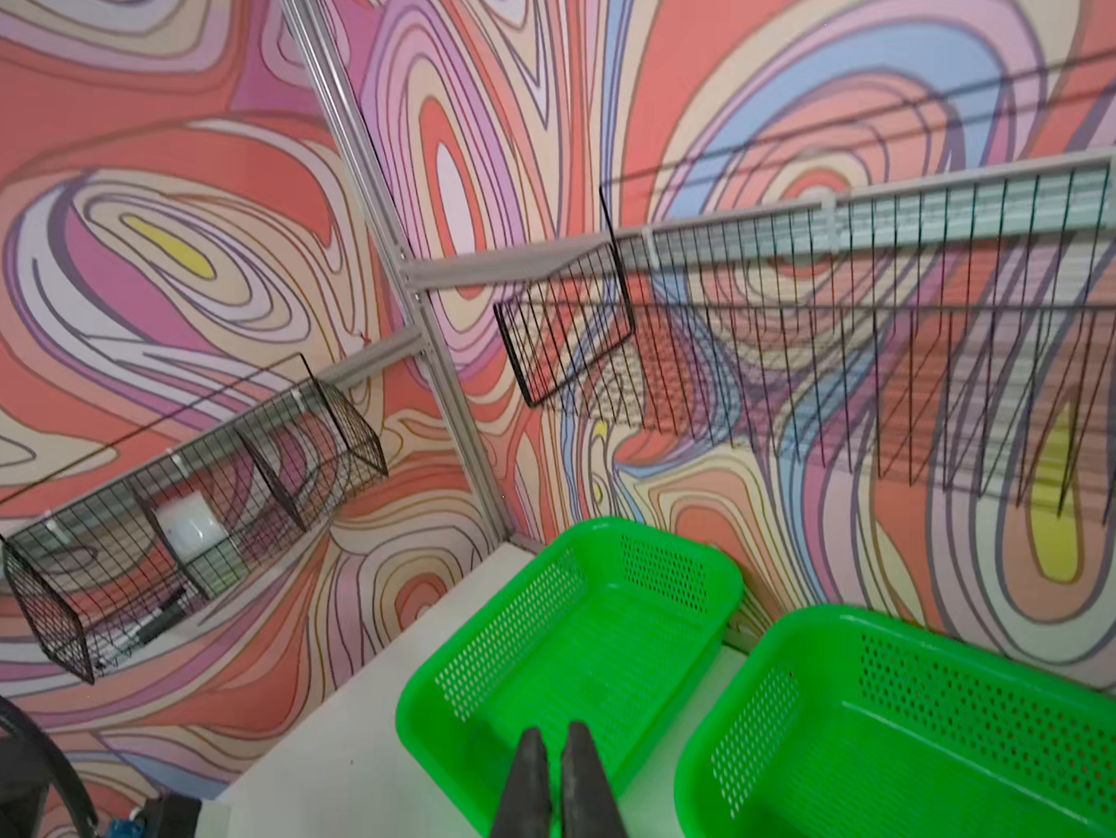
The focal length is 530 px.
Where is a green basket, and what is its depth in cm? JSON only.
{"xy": [596, 636], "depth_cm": 71.0}
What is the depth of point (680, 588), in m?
0.692
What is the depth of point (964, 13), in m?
0.306
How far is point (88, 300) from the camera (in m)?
0.595
